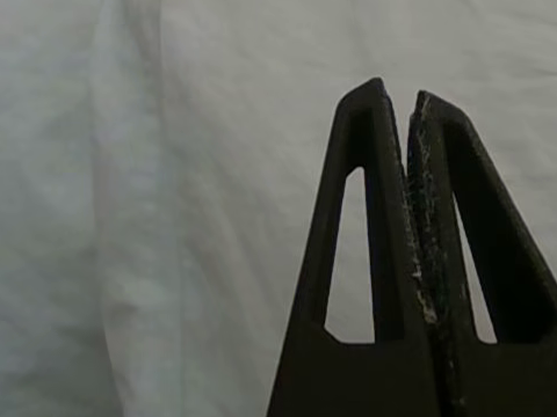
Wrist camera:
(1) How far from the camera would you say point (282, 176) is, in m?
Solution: 0.207
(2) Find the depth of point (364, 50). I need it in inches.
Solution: 8.2
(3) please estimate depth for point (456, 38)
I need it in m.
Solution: 0.208
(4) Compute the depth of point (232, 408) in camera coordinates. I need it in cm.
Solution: 22.6
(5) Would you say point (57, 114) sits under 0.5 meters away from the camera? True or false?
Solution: True
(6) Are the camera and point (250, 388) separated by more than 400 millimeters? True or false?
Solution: False
